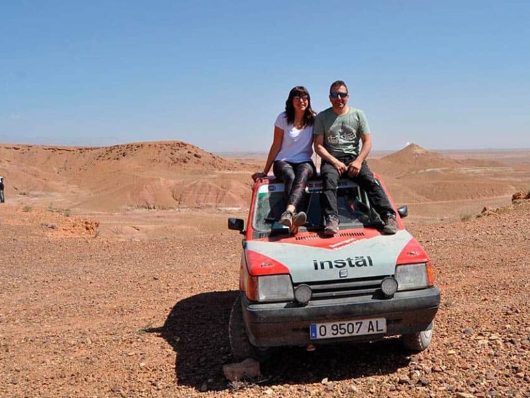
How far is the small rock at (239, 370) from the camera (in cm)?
455.9
